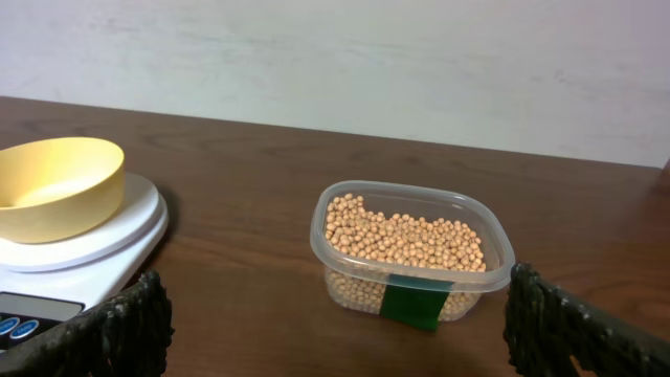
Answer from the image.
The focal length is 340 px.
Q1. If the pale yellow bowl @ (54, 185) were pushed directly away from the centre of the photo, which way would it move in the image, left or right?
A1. Left.

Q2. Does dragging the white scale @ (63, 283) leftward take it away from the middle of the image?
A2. Yes.

